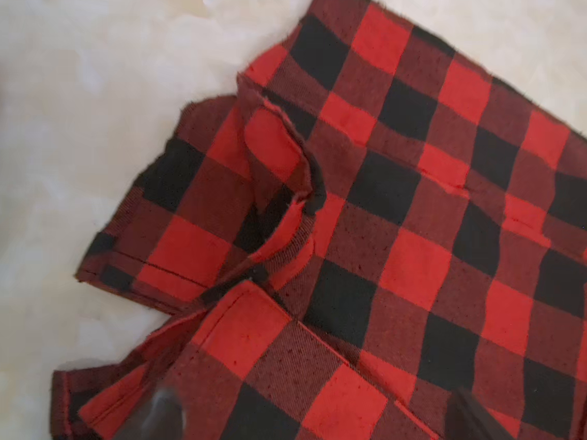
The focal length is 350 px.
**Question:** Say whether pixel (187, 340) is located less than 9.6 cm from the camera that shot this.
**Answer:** no

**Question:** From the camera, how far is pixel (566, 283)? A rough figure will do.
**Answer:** 25 cm

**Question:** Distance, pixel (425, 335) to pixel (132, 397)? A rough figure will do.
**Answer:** 17 cm

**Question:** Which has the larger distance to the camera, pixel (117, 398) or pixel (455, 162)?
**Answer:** pixel (455, 162)

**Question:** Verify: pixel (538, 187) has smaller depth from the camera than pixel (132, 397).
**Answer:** no

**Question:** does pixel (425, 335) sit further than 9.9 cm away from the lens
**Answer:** yes

